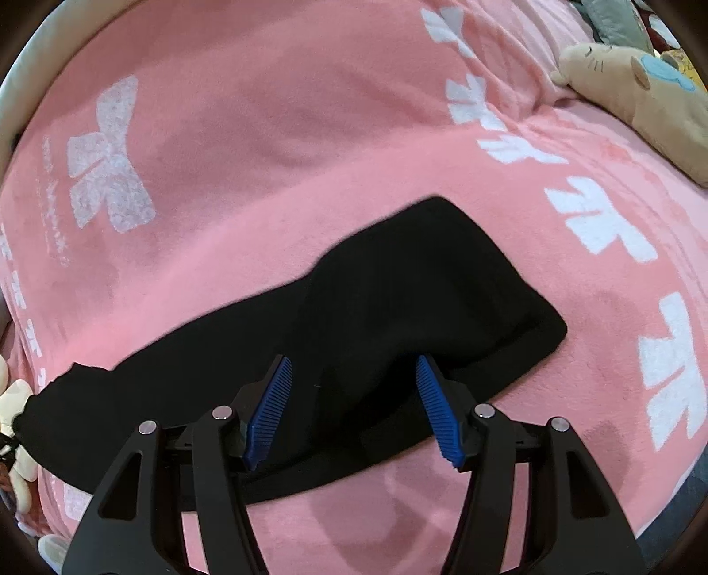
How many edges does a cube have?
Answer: Twelve edges.
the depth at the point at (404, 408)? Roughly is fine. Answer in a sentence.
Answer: By my estimate, the point at (404, 408) is 12 cm from the camera.
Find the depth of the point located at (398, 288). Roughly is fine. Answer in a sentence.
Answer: By my estimate, the point located at (398, 288) is 14 cm from the camera.
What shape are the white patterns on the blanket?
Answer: They are shaped like ribbon bows.
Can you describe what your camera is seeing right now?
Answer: My two gripper fingers with blue pads are over a piece of black fabric lying on a pink blanket with white bow patterns, with plush toys near the edges.
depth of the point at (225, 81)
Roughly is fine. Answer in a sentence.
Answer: The z-distance from the camera to the point at (225, 81) is 27 cm.
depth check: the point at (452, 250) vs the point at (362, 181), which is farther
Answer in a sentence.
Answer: Of the point at (452, 250) and the point at (362, 181), the camera is farther from the point at (362, 181).
